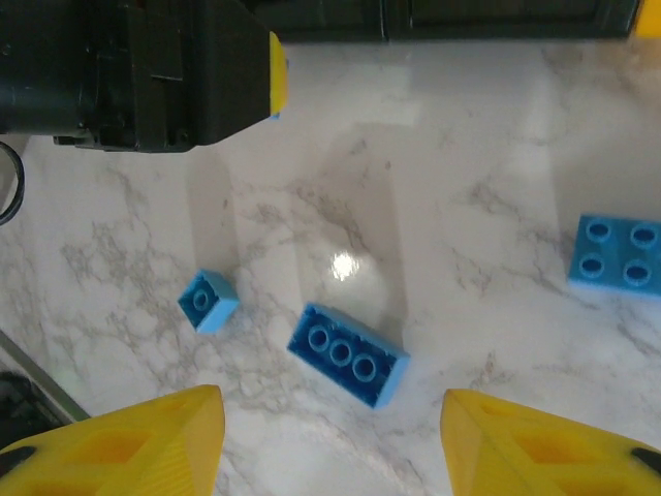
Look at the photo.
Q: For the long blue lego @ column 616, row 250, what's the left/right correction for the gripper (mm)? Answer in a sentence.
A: Taken left-right from the claw, the long blue lego @ column 616, row 250 is located 121mm right.
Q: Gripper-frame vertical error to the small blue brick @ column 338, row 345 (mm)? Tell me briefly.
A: The gripper should go 71mm down.
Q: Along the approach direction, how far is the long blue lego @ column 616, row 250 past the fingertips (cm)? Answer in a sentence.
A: The remaining forward travel before the fingers are even with the long blue lego @ column 616, row 250 is 8.9cm.
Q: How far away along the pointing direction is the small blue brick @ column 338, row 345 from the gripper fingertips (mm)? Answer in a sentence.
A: The axial distance from the jaws to the small blue brick @ column 338, row 345 is 116mm.
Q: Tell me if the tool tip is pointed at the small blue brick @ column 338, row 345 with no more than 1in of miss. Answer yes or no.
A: no
